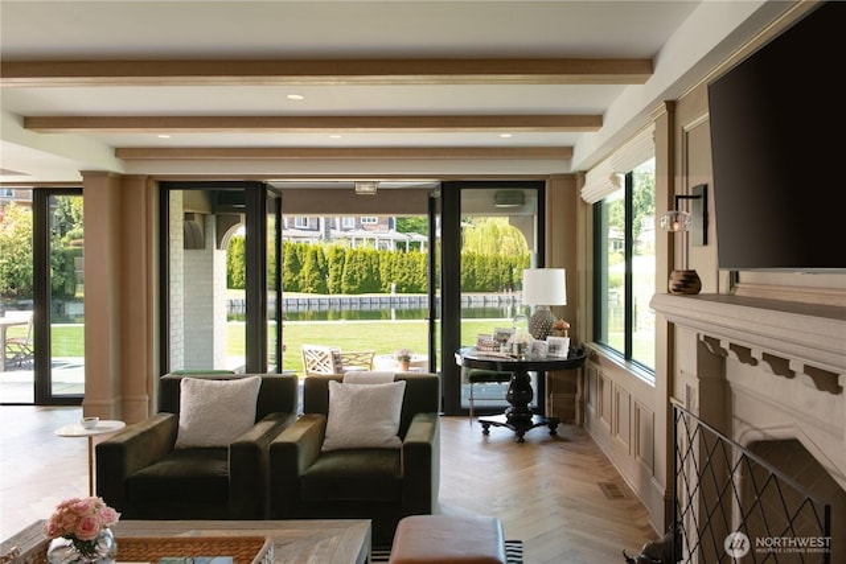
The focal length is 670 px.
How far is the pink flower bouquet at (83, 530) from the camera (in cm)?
234.2
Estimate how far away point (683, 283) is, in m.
2.949
